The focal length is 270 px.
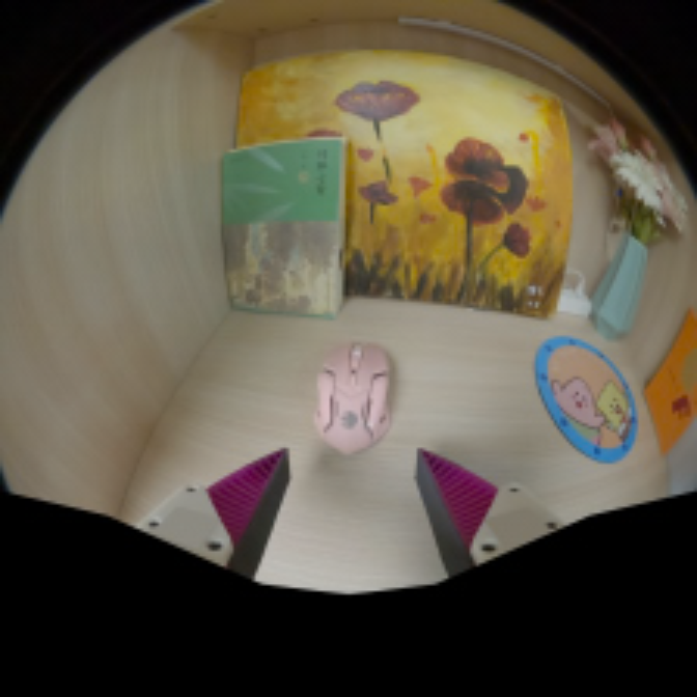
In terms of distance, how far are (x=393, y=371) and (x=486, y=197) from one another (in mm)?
256

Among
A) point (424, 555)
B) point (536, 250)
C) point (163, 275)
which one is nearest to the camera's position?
point (424, 555)

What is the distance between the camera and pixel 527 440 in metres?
0.216

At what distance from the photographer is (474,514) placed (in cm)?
8.2

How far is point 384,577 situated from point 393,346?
247mm

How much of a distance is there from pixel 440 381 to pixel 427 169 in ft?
0.855

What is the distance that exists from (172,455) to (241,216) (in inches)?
11.88

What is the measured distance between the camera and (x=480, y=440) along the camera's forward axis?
0.224m

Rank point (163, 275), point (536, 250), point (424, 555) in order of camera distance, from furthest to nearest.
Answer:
1. point (536, 250)
2. point (163, 275)
3. point (424, 555)

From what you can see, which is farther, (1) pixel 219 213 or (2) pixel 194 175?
(1) pixel 219 213

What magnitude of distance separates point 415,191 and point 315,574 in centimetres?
40.9

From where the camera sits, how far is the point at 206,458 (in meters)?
0.214

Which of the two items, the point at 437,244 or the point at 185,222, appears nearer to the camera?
the point at 185,222

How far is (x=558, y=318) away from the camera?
14.03 inches

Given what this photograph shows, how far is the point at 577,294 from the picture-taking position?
1.190 feet

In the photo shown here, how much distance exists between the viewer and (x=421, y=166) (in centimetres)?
27.9

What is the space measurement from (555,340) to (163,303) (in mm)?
516

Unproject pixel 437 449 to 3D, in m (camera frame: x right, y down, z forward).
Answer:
(0.078, 0.091, 0.221)

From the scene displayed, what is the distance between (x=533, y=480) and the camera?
18.4 centimetres

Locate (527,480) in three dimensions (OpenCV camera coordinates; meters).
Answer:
(0.163, 0.122, 0.185)

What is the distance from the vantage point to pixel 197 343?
31.8 cm

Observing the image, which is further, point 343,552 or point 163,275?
point 163,275

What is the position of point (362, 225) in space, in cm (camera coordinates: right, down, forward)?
(1.8, -16.1, 33.5)
